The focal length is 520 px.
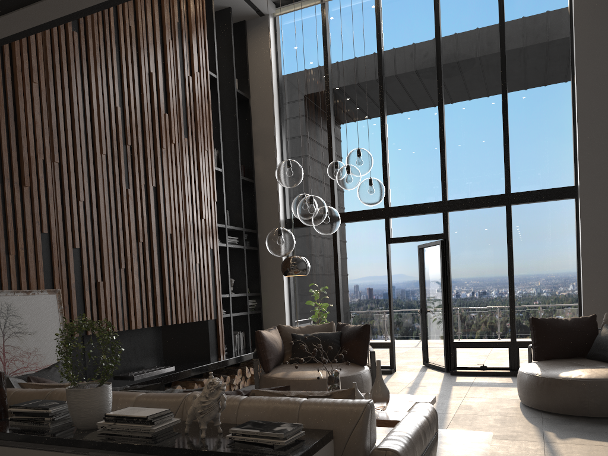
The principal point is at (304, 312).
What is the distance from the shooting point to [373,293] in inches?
320

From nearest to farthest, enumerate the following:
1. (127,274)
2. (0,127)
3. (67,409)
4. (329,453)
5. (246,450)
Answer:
(246,450)
(329,453)
(67,409)
(0,127)
(127,274)

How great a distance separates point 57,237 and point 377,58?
559 cm

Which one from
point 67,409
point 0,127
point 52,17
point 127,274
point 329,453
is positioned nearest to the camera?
point 329,453

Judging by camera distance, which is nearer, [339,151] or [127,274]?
[127,274]

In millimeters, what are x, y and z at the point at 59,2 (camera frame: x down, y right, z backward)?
(-1367, -1075, -2287)

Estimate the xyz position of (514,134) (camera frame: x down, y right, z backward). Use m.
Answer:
(-2.46, 2.91, -7.19)

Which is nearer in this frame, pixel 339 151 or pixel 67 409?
pixel 67 409

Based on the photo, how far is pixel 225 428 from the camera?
2.42 m

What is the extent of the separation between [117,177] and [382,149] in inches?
160

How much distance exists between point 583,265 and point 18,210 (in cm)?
645

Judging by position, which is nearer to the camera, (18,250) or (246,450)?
(246,450)

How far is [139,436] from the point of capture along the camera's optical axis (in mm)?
2358

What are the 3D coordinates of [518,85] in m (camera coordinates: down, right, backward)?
(-3.12, 2.95, -7.14)

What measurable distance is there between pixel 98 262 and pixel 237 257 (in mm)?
3207

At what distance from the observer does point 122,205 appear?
5.53 metres

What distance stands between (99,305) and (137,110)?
225 cm

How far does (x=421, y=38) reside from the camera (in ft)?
25.0

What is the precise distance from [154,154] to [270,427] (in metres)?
4.76

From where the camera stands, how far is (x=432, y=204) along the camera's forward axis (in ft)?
24.9

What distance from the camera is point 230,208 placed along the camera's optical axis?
26.9 feet

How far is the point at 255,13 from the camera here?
27.0 ft

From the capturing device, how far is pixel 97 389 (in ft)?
8.27
